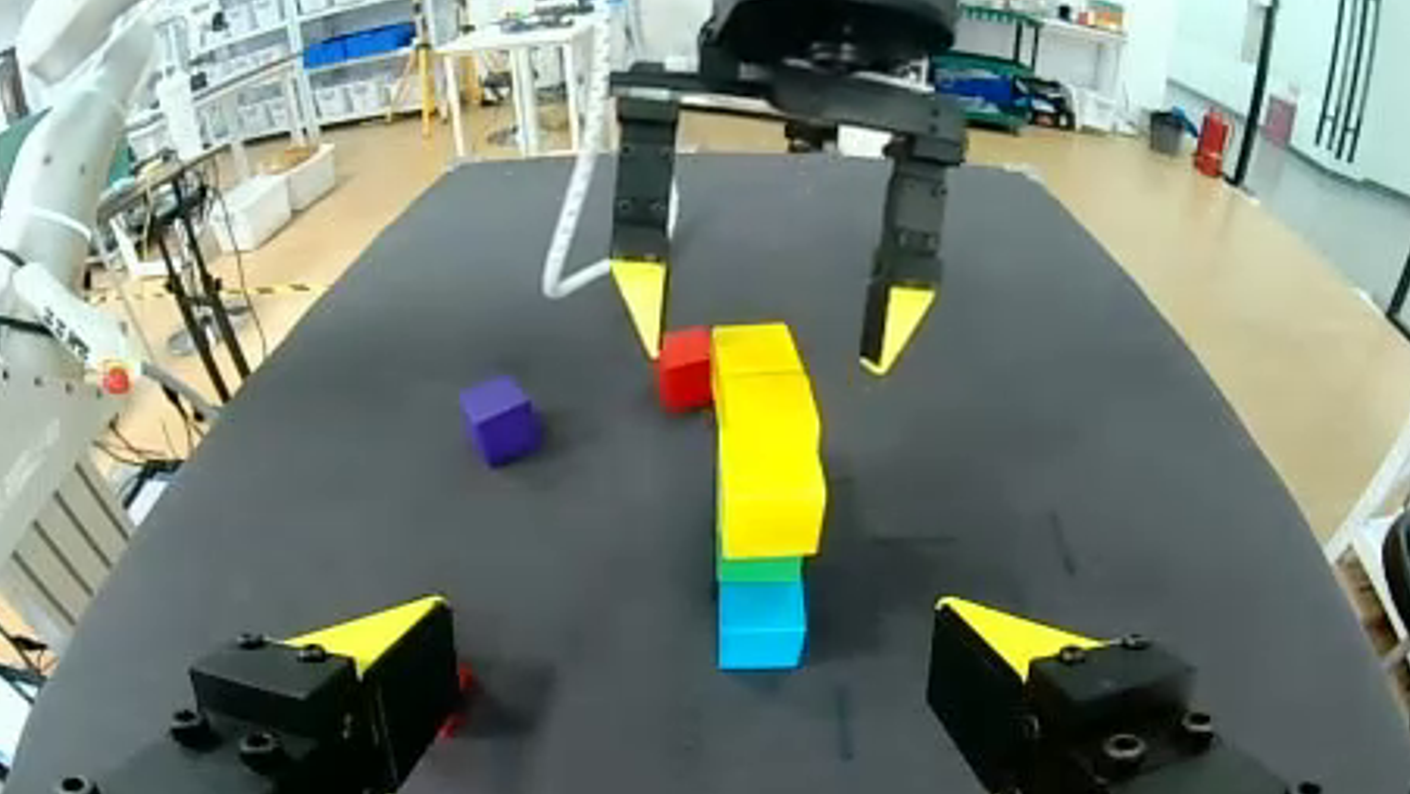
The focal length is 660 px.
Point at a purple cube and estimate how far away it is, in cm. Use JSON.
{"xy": [498, 414], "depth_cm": 31.0}
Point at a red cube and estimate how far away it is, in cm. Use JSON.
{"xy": [686, 351], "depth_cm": 35.3}
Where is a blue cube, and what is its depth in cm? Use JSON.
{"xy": [764, 617], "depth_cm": 22.3}
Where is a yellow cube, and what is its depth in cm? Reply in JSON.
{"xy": [770, 492], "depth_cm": 19.2}
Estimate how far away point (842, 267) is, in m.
0.491
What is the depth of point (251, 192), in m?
2.372
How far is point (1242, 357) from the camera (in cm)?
168.7
